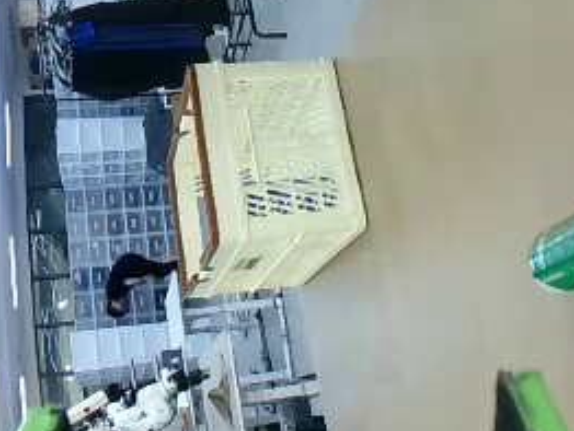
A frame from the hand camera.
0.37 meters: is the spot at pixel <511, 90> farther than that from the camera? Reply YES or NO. YES
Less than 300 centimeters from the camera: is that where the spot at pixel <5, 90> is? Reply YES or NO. NO
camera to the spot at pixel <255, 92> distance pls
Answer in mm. 1057
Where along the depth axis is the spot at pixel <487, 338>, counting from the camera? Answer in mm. 745
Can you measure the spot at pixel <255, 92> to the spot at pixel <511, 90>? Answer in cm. 47.3
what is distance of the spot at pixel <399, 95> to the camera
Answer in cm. 88.7
